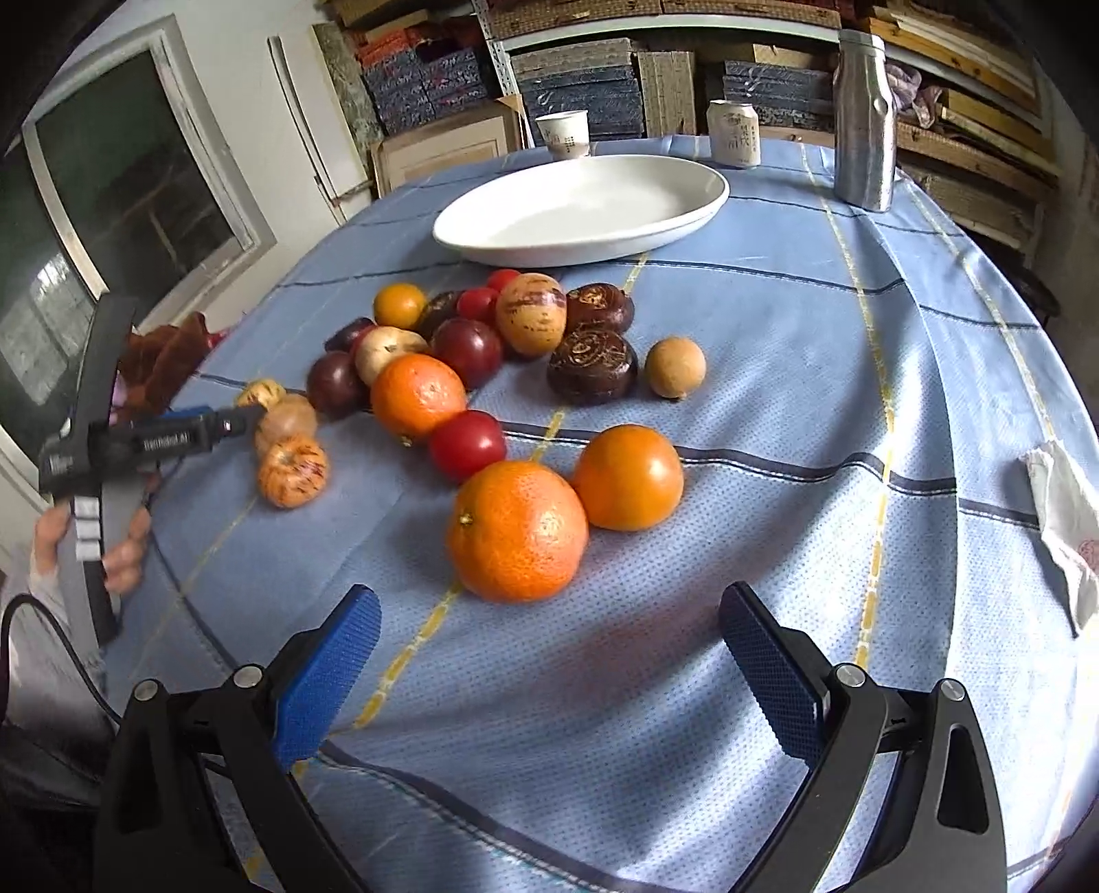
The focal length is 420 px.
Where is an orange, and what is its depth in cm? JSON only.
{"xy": [516, 534], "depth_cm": 11.9}
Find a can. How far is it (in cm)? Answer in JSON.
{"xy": [742, 128], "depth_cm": 34.1}
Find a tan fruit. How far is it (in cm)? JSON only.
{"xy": [677, 360], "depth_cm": 17.5}
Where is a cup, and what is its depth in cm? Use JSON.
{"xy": [567, 128], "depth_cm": 42.5}
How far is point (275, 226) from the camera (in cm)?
105.1
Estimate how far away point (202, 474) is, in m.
0.249
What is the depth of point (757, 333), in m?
0.204
